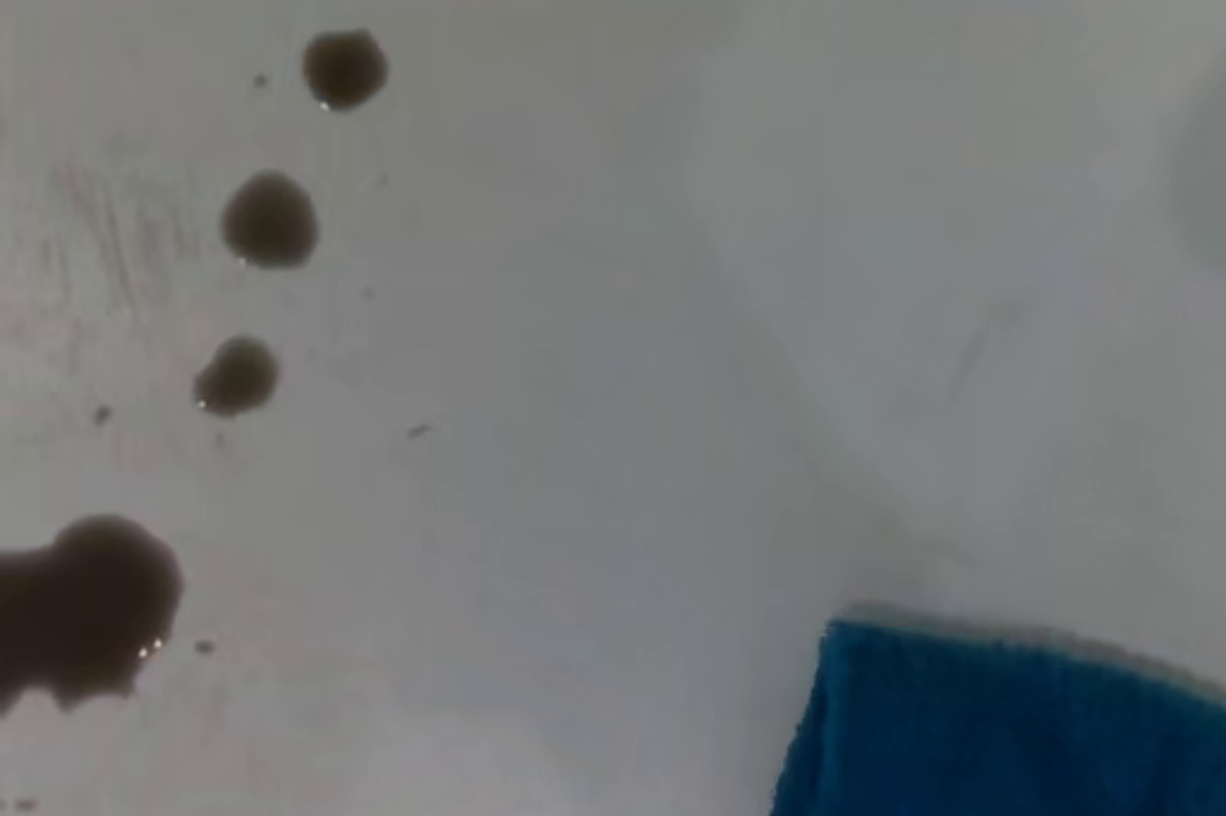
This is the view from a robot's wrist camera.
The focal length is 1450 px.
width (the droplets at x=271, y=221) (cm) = 1.5
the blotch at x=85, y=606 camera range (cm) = 21.1
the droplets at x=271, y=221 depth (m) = 0.218
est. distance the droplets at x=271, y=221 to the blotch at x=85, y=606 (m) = 0.062
